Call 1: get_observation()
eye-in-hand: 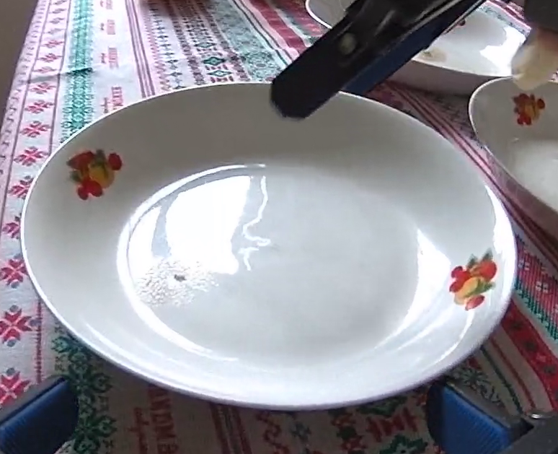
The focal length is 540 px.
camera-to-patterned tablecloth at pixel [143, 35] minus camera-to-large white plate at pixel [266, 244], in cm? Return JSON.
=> {"value_cm": 19}
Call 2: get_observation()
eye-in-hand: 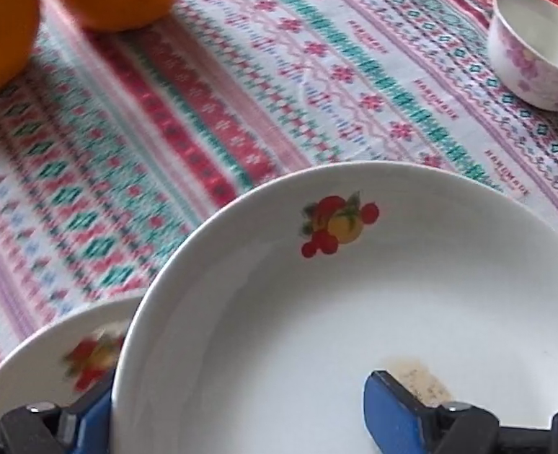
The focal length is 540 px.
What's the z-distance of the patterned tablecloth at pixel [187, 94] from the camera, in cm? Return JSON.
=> {"value_cm": 31}
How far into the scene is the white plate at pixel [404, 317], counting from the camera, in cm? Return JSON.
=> {"value_cm": 18}
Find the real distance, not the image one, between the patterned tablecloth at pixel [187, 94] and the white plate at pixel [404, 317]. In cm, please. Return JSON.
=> {"value_cm": 20}
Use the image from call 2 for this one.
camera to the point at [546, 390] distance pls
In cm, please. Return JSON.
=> {"value_cm": 17}
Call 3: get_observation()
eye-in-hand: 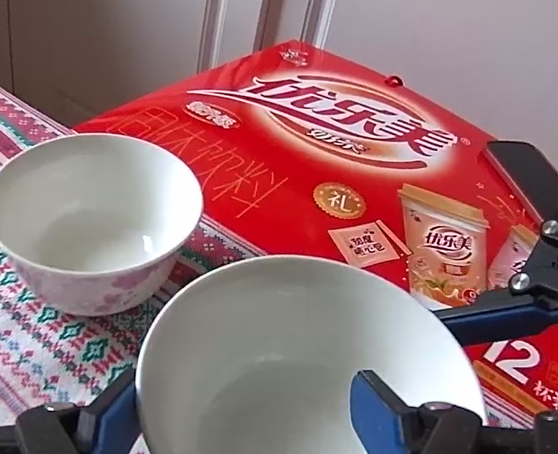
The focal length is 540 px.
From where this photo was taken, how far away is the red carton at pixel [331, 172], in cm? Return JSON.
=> {"value_cm": 43}
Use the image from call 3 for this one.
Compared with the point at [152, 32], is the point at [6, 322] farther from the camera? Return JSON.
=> {"value": false}
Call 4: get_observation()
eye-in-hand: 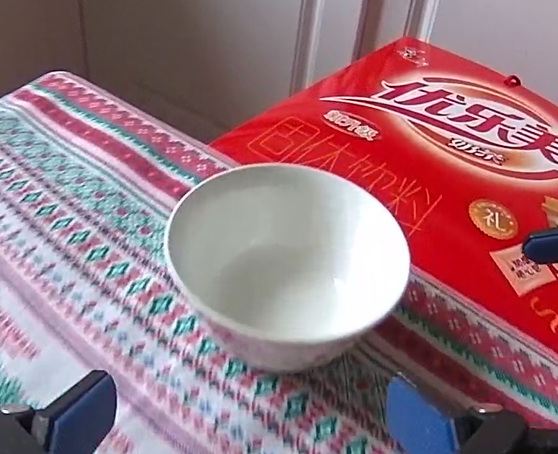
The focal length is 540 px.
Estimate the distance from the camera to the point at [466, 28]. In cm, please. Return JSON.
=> {"value_cm": 64}
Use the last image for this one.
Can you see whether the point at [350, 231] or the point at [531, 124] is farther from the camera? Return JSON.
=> {"value": "point at [531, 124]"}
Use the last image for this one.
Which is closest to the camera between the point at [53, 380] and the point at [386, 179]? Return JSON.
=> {"value": "point at [53, 380]"}
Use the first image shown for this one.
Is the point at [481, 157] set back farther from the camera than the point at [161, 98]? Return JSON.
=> {"value": true}
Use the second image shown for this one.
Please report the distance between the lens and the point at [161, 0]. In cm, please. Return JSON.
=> {"value_cm": 31}
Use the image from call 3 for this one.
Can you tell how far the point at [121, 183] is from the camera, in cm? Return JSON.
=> {"value_cm": 30}
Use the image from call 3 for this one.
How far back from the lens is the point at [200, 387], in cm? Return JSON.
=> {"value_cm": 17}
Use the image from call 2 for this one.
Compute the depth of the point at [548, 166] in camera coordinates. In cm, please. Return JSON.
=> {"value_cm": 35}
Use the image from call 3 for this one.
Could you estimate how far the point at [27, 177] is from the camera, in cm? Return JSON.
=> {"value_cm": 27}
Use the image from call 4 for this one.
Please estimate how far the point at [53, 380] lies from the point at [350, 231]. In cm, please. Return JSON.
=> {"value_cm": 17}
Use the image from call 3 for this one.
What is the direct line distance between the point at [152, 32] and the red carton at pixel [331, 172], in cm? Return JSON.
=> {"value_cm": 57}
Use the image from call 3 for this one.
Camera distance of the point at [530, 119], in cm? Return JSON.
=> {"value_cm": 63}
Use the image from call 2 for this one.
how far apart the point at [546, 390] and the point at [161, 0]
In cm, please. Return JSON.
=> {"value_cm": 30}
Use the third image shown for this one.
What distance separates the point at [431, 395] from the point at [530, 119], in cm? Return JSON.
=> {"value_cm": 57}
